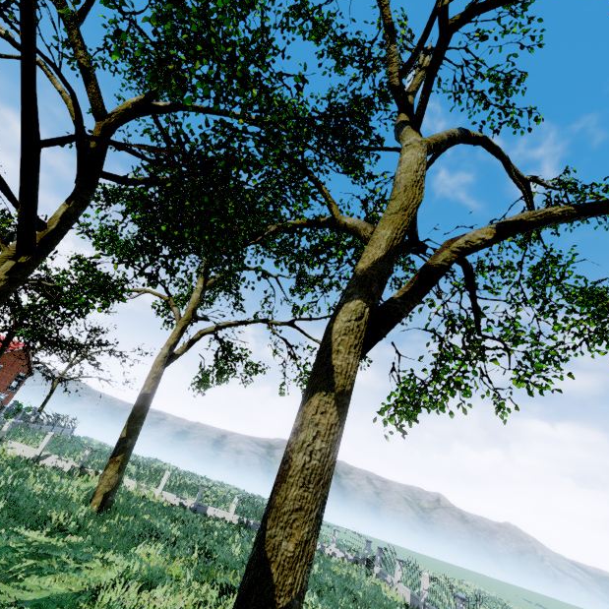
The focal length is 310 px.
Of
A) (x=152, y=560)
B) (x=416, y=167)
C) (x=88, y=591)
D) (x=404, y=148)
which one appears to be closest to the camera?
(x=416, y=167)

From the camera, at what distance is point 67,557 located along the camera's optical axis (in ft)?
40.0

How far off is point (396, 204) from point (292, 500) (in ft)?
17.7

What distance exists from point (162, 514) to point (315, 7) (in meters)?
30.1

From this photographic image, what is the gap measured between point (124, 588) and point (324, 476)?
1102cm

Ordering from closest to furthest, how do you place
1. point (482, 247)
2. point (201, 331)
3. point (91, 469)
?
1. point (482, 247)
2. point (201, 331)
3. point (91, 469)

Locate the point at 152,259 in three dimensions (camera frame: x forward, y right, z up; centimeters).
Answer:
(1349, -649, 194)

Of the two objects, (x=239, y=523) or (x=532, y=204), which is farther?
(x=239, y=523)

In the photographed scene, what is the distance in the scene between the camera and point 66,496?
17.3m

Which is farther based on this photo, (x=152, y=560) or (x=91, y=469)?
(x=91, y=469)

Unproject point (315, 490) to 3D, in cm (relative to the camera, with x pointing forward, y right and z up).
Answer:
(424, 15, -249)

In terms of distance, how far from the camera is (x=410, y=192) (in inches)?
248

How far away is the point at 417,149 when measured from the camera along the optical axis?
23.6 ft

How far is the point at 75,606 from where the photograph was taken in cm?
945

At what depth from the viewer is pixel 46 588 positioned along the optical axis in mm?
9715

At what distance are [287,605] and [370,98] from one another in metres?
16.7

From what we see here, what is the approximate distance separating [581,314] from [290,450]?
18919 mm

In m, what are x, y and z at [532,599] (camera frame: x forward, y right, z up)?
(49.42, 35.93, -46.35)

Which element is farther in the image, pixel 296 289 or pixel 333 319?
pixel 296 289

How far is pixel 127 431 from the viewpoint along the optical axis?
19.7m

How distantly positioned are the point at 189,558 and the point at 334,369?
1634 centimetres

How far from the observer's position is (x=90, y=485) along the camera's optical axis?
22037 millimetres

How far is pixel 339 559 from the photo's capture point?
2697 cm
